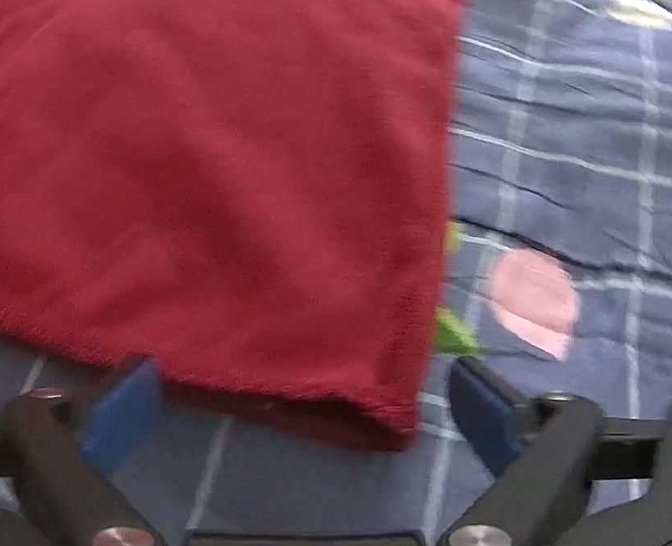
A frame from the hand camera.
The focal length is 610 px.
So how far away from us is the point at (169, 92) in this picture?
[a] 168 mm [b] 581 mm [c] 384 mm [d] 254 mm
[d]
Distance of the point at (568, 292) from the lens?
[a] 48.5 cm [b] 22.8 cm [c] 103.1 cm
[b]
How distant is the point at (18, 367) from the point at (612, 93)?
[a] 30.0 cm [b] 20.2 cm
[a]
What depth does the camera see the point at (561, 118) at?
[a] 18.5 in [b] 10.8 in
[b]
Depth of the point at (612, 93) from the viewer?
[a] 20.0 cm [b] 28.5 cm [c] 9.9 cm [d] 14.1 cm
[b]
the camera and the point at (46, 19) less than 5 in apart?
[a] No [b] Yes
[a]
